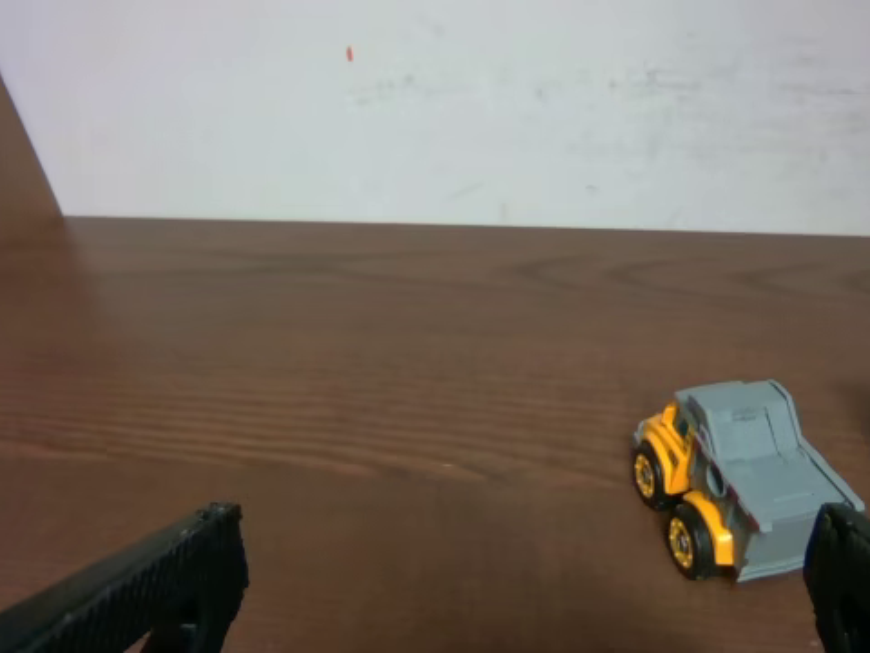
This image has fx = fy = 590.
### my fingertips and the truck: how far apart, in cm? Tell me briefly.
17.9 cm in a straight line.

